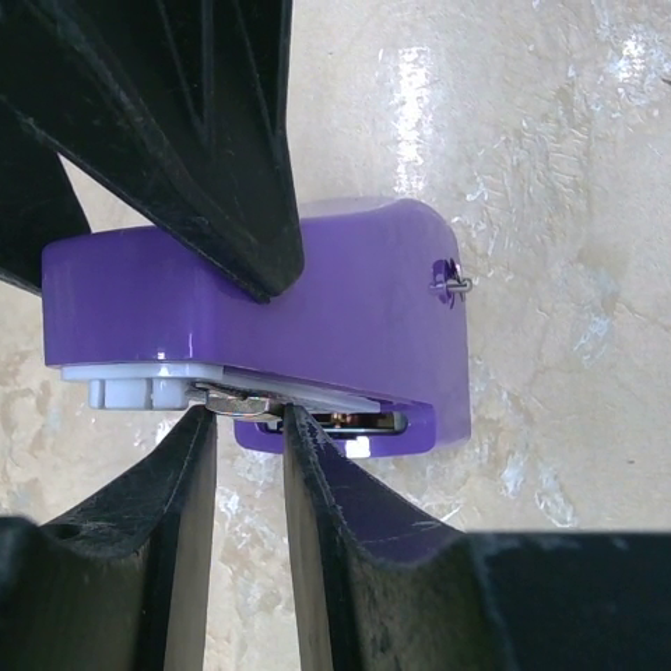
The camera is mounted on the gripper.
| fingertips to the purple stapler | 4 centimeters |
